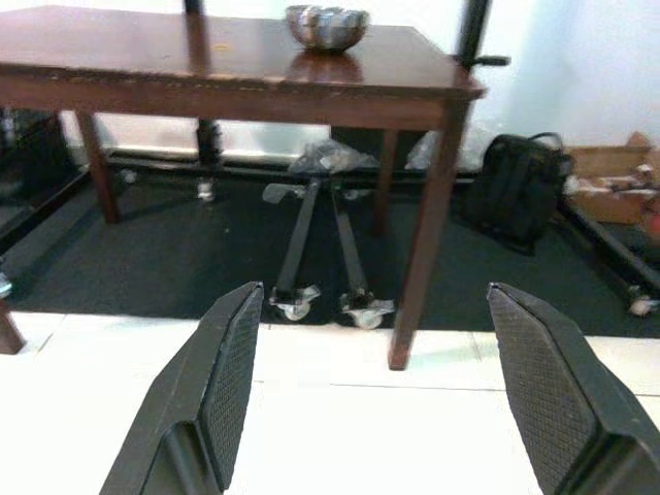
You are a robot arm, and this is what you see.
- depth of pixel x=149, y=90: 602 mm.
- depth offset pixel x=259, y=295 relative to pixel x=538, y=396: 27 mm.
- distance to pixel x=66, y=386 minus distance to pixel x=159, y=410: 820 mm.
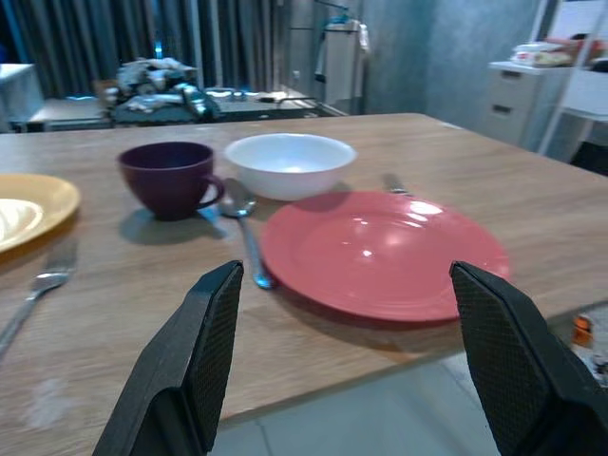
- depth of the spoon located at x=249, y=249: 358 mm.
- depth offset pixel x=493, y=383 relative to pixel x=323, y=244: -271 mm.
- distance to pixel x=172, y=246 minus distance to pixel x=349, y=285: 60 mm.
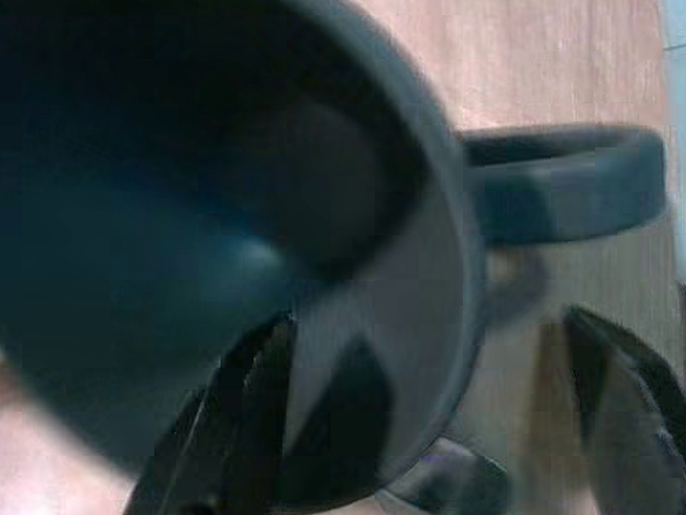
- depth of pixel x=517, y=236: 83 mm.
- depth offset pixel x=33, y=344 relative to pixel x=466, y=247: 25 mm.
